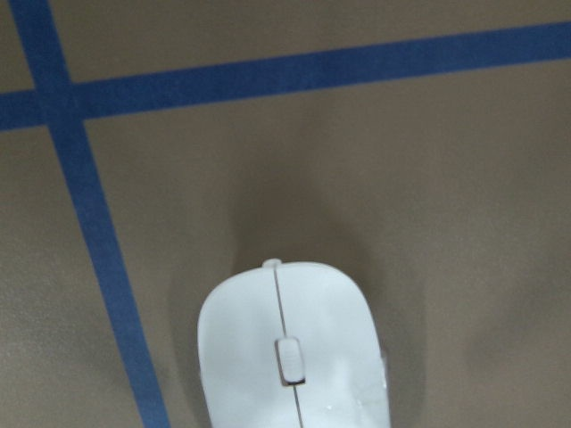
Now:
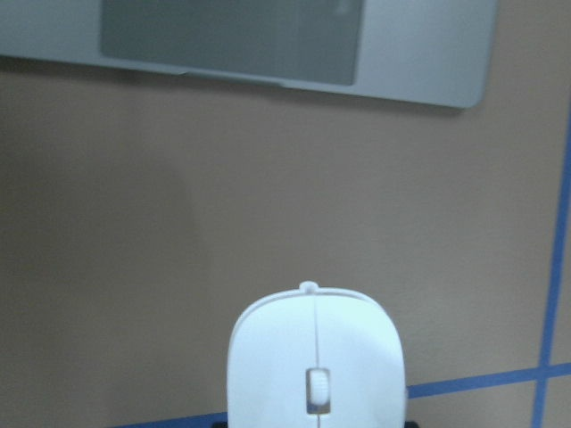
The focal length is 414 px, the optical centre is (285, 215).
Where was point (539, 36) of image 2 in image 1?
out of view
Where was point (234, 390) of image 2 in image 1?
moved
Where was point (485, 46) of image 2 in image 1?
out of view
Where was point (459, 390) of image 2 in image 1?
out of view
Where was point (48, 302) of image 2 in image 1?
out of view
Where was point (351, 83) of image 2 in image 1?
out of view
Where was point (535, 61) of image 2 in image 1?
out of view
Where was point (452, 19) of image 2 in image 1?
out of view
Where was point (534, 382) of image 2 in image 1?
out of view
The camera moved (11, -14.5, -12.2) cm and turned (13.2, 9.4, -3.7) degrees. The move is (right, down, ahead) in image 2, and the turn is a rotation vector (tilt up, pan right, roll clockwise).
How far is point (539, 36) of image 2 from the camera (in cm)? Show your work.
In image 1: out of view, so can't triangulate
Depth: about 26.9 cm
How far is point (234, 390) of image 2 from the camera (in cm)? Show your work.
In image 1: it moved, so can't triangulate
Depth: about 12.5 cm
